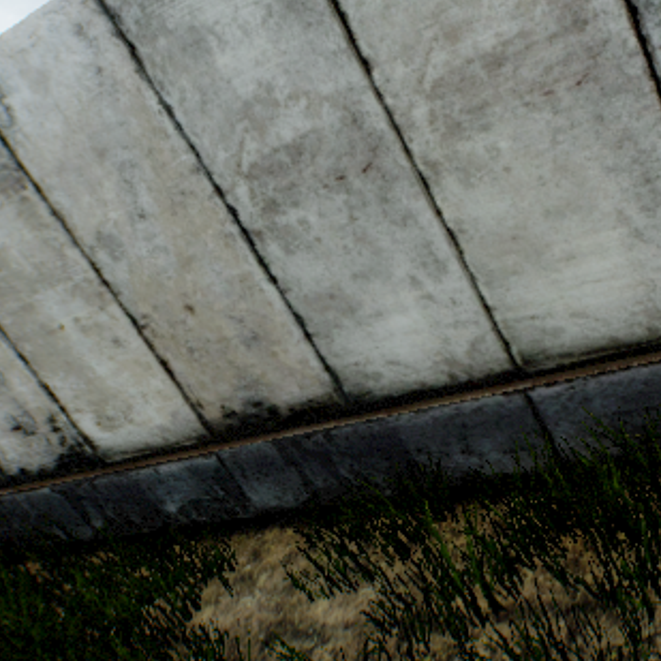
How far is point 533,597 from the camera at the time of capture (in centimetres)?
376

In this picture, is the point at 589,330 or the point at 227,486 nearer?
the point at 589,330

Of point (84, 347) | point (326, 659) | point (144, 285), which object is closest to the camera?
point (326, 659)

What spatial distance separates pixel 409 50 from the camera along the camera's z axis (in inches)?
120

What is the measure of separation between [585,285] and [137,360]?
317cm

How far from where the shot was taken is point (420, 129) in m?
3.26

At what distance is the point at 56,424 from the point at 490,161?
4.27 meters

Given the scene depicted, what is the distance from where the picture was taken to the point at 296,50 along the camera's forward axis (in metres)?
3.29

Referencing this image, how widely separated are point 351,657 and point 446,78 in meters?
3.20

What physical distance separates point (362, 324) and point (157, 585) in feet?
8.68

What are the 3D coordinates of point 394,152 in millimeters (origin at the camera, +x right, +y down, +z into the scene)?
(332, -915, 3397)

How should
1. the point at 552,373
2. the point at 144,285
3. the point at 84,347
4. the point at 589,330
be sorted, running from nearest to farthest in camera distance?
the point at 589,330
the point at 552,373
the point at 144,285
the point at 84,347

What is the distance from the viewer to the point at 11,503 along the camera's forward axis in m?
6.87

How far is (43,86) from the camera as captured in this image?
406 cm

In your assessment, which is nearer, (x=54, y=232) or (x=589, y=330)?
(x=589, y=330)

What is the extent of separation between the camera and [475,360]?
13.0 feet

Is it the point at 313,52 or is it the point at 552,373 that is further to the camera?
the point at 552,373

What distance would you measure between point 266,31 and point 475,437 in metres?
2.62

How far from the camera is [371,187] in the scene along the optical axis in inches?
140

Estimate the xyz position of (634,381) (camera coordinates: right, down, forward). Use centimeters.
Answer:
(163, 27, 356)

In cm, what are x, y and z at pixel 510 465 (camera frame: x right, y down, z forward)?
(112, 81, 425)

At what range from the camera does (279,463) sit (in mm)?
5104

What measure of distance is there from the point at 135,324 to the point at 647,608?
3515 millimetres
